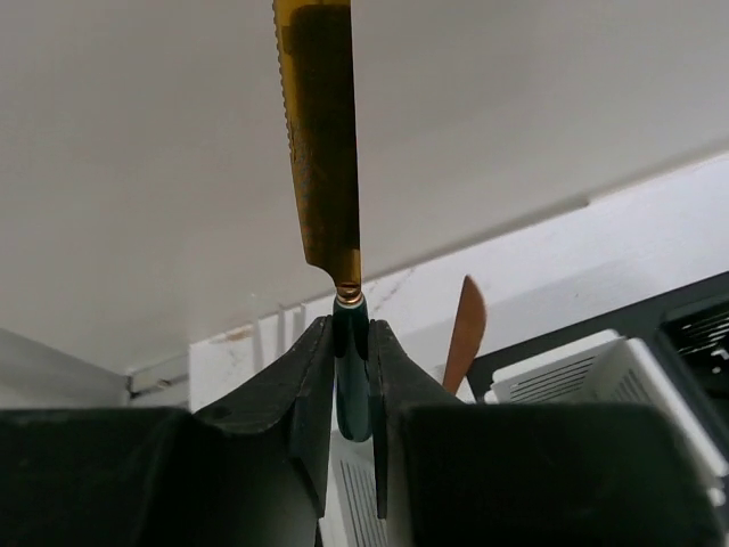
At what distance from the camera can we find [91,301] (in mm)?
367

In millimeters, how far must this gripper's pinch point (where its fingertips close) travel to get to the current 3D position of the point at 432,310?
269

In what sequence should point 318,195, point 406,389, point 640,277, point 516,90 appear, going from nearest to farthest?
point 406,389 → point 318,195 → point 516,90 → point 640,277

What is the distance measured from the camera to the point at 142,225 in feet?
1.021

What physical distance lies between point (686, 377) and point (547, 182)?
0.217 metres

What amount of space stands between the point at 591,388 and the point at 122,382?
18.22 inches

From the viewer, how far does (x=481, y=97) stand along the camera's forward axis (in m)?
0.292

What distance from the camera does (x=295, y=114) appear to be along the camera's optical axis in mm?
103

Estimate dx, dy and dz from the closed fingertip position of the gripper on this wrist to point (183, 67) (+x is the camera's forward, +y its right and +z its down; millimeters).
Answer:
(79, -89, -126)

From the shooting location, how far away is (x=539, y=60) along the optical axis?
27.9 centimetres

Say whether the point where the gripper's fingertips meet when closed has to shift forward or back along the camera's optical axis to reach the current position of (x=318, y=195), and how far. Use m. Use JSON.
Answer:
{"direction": "back", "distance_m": 0.035}

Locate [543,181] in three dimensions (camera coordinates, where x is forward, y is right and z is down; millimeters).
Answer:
(384, 152, -85)

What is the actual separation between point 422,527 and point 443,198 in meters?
0.353

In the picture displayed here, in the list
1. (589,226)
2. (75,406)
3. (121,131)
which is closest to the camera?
(121,131)

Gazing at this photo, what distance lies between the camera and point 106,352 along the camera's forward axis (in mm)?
439

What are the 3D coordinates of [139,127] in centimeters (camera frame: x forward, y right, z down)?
(24.9, -12.9, -8.6)

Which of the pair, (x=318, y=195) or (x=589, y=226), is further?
(x=589, y=226)

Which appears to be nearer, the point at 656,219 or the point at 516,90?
the point at 516,90

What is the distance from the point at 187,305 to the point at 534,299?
0.312 metres

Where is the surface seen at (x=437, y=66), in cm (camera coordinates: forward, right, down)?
(26.5, 4.2, -12.8)

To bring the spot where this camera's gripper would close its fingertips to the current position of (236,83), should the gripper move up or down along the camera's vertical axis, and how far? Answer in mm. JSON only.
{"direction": "up", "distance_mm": 124}

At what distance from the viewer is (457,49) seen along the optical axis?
0.259 m

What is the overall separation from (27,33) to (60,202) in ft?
0.354

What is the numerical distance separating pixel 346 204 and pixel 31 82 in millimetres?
202

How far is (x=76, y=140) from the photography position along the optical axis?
24.6 cm

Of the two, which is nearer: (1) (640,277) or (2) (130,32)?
(2) (130,32)

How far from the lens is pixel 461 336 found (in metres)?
0.209
